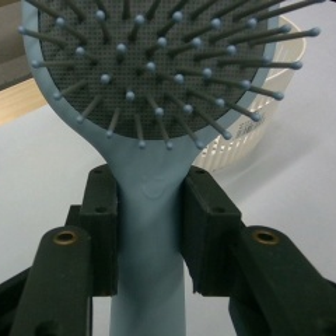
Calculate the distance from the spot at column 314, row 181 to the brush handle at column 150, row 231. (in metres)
0.257 metres.

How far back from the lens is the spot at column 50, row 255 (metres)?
0.062 metres.

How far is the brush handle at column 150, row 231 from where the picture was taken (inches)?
3.6 inches.

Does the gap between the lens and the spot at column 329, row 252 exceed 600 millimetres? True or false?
False.

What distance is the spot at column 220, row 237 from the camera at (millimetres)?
79 millimetres.

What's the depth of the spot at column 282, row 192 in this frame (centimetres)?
29.6 centimetres.

